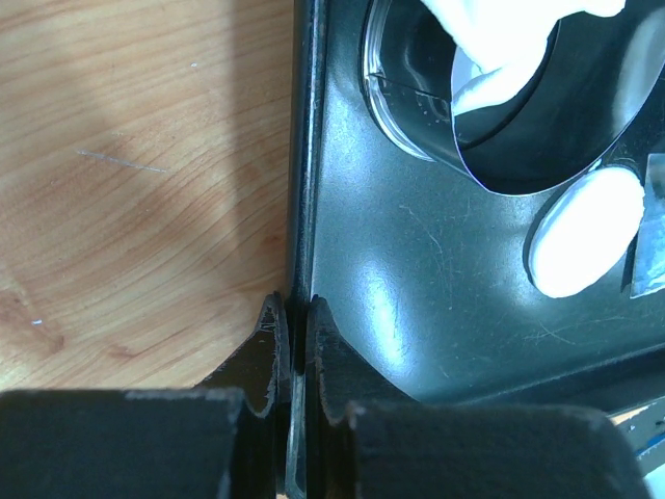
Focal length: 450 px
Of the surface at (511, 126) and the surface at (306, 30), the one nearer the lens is the surface at (306, 30).
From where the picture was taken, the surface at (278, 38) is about 11 centimeters away.
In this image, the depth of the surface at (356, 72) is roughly 13 centimeters.
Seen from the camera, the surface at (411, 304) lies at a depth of 18 centimeters.
